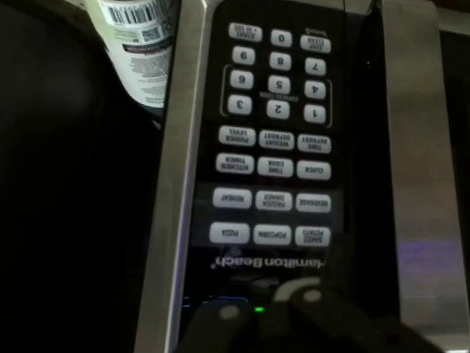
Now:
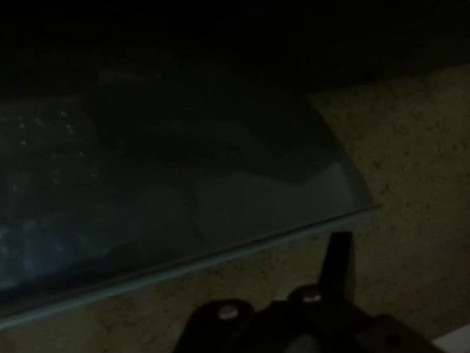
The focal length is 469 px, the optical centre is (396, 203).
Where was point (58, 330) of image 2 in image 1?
out of view
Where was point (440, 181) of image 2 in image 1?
out of view
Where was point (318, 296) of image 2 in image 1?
on the gripper
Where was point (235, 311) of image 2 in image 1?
on the gripper
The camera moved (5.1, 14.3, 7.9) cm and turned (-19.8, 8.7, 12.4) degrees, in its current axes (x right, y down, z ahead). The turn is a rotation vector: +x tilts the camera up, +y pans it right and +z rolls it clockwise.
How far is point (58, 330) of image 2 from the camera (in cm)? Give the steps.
Same point in image 1: out of view, so can't triangulate
Depth by eye: about 42.4 cm
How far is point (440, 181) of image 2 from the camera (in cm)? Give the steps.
Same point in image 1: out of view, so can't triangulate
Depth by eye: about 58.7 cm
